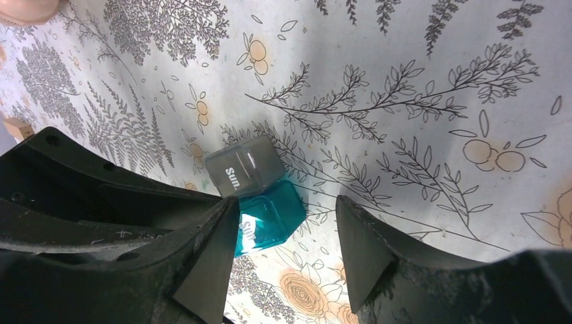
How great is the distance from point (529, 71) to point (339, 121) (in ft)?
0.22

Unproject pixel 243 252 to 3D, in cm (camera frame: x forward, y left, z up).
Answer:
(16.3, 2.5, -4.8)

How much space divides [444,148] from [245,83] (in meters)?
0.10

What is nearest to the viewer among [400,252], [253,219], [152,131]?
[400,252]

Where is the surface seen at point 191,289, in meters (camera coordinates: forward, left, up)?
(0.078, 0.026, -0.033)

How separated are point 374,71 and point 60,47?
0.29 metres

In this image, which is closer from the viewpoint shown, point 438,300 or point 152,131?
point 438,300

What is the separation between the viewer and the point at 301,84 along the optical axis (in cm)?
13.6

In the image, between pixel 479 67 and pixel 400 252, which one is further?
pixel 479 67

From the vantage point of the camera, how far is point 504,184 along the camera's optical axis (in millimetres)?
105

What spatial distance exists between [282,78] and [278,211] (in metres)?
0.07

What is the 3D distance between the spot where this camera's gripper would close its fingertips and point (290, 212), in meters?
0.01

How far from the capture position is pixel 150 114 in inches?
8.78

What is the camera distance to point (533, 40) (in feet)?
0.28

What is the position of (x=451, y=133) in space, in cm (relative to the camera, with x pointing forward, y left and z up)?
(10.8, -6.1, 1.2)

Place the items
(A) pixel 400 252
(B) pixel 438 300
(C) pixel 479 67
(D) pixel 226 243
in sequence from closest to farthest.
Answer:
1. (B) pixel 438 300
2. (A) pixel 400 252
3. (C) pixel 479 67
4. (D) pixel 226 243

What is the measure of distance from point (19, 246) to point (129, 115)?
144 mm

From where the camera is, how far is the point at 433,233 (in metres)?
0.13

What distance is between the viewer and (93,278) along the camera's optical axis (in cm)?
4.4

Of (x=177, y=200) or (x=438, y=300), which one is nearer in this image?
(x=438, y=300)

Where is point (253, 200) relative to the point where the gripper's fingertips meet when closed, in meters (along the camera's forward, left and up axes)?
(0.002, 0.018, 0.000)

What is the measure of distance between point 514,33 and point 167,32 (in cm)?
17.0

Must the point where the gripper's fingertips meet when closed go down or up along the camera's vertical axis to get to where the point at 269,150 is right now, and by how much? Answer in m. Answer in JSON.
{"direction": "up", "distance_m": 0.026}

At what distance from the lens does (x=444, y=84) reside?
0.338 ft

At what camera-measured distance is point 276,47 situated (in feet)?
0.45

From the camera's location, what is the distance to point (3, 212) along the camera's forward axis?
0.13m

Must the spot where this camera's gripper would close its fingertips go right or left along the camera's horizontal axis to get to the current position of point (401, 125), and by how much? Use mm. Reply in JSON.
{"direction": "right", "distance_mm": 47}
